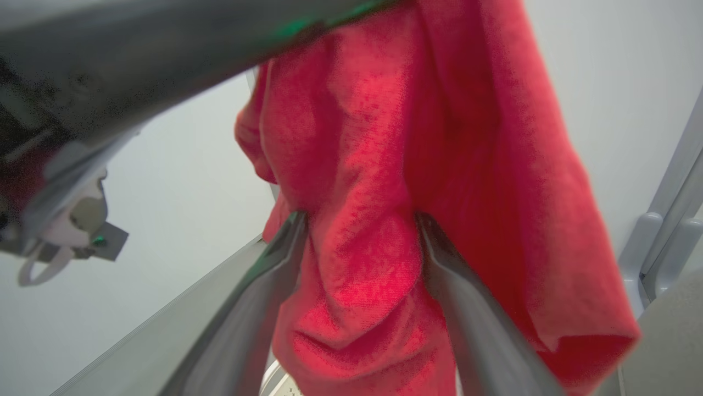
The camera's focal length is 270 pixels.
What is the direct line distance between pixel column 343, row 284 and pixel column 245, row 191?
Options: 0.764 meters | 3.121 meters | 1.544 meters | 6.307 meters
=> 0.764 meters
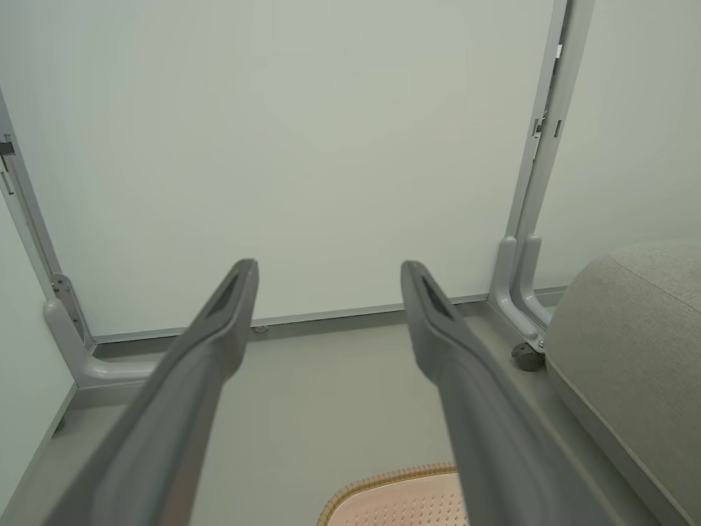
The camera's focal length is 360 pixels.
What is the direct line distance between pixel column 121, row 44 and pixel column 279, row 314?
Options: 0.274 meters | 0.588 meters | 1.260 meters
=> 0.588 meters
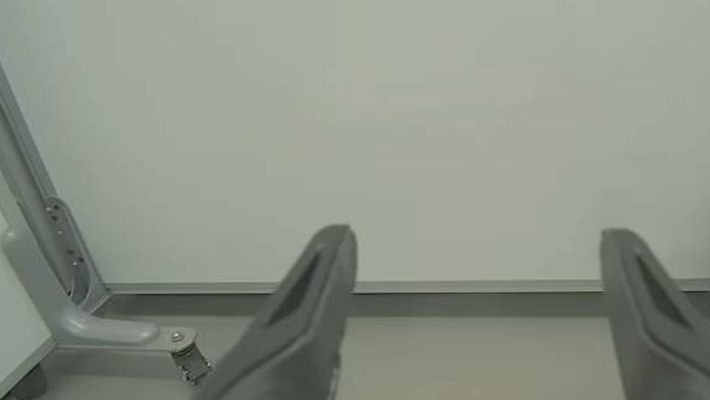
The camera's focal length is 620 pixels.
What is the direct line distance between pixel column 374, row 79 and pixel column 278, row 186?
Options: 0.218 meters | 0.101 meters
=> 0.218 meters
